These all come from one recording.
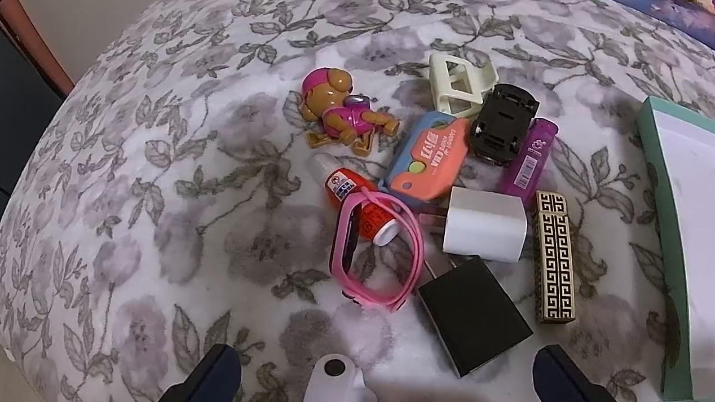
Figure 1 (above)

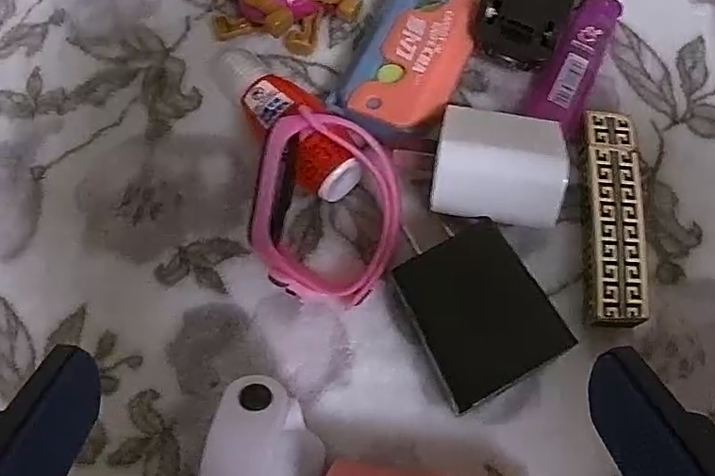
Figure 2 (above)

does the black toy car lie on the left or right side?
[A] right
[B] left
[A]
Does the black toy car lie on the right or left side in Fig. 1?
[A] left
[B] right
[B]
